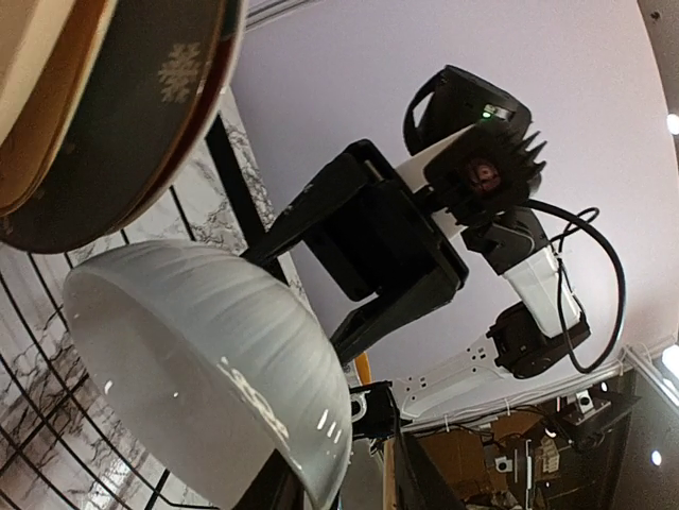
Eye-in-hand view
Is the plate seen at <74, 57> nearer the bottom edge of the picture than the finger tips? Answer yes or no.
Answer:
No.
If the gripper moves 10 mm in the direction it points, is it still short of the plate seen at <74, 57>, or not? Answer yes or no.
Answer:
Yes.
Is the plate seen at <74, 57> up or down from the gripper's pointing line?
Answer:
The gripper should go up.
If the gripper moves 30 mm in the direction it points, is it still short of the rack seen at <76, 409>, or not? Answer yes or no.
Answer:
Yes.
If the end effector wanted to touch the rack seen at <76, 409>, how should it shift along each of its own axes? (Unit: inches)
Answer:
It's 7.3 in left, 3.1 in down and 2.5 in forward in the gripper's frame.
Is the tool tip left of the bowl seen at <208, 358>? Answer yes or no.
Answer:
No.
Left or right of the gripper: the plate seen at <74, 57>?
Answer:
Should be left.
